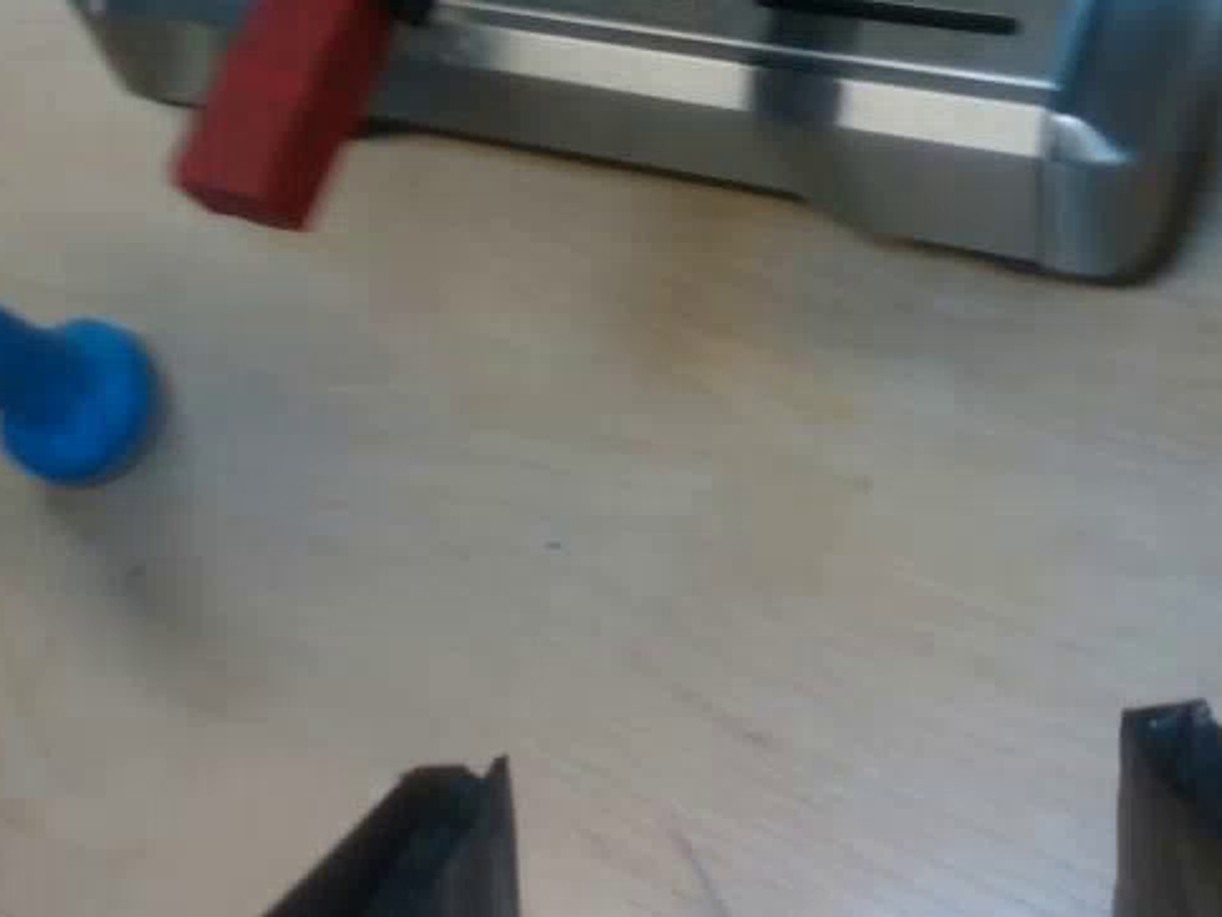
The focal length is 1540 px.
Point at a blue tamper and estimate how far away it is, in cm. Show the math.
Location: (59, 387)
Opposite edges: (21, 465), (60, 324)
Size in pixels = sqrt((60 - 21)^2 + (465 - 324)^2) = 146 px
Actual size: about 4.2 cm
Depth = focal length * actual size / size in pixels = 1540 * 4.2 / 146 = 44.3 cm
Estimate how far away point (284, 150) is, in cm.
27.0
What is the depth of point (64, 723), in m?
0.434
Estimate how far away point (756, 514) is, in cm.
39.7
